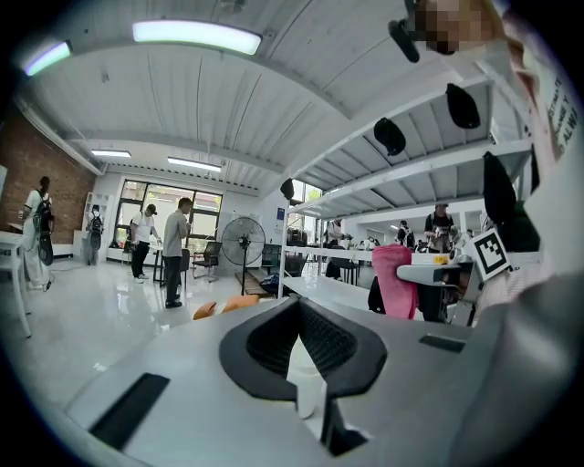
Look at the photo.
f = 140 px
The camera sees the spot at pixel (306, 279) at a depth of 1.55 m.
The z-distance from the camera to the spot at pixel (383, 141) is 0.61 m.
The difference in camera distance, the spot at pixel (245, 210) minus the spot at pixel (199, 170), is 1.17 m.
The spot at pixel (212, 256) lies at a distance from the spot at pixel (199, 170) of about 2.53 m.
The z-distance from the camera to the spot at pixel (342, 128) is 1.68 m.
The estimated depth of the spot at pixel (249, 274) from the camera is 3.73 m.
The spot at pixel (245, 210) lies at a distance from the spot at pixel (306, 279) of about 3.67 m.
